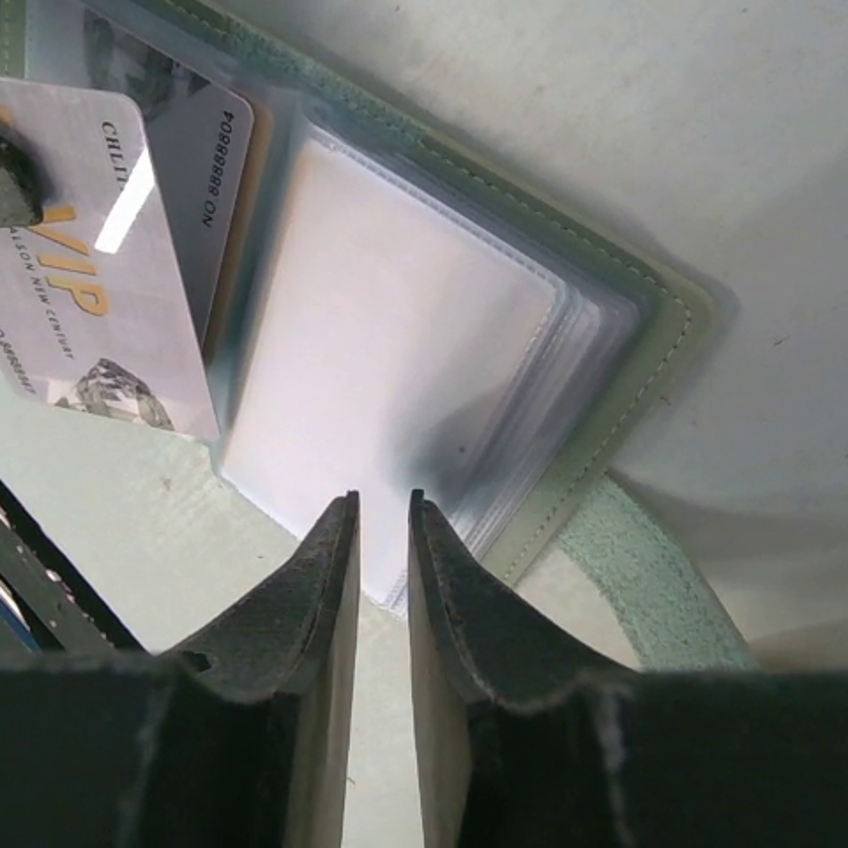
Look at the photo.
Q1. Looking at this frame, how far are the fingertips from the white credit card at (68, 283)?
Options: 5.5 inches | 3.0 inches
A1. 3.0 inches

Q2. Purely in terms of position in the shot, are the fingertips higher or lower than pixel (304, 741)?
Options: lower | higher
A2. higher

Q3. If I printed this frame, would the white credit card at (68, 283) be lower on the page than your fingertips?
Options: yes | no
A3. no

